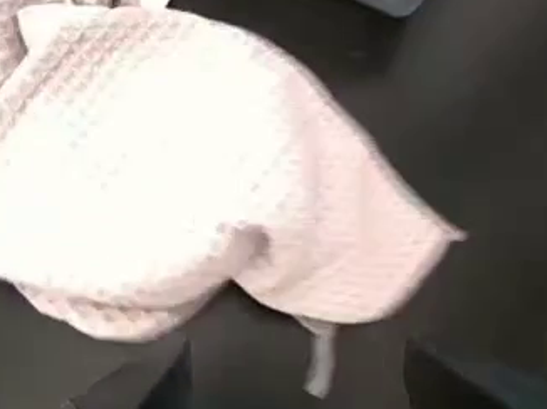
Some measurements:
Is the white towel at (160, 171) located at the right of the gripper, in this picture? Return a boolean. False
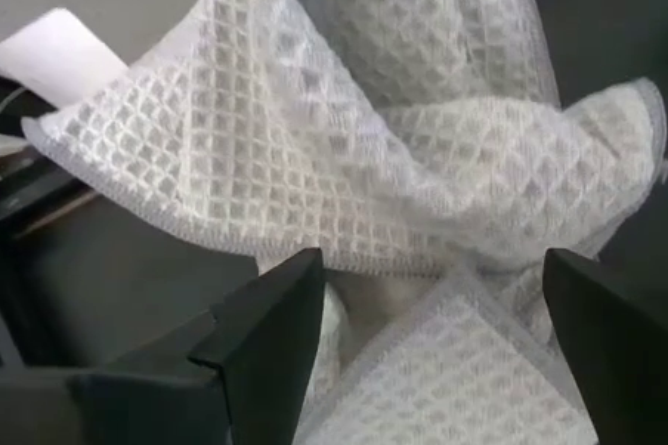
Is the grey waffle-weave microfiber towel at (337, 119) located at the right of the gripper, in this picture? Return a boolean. False
